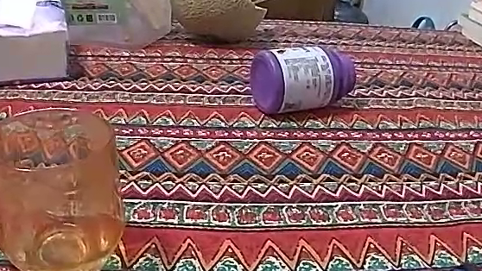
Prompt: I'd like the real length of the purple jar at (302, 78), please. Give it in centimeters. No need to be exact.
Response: 11cm

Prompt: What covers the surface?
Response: A colourful patterned tablecloth

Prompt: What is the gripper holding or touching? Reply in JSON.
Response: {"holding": null, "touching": null}

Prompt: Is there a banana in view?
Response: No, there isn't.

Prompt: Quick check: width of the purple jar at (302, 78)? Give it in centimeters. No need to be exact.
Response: 6cm

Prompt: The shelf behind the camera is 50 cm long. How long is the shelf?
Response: The shelf is 50 cm long.

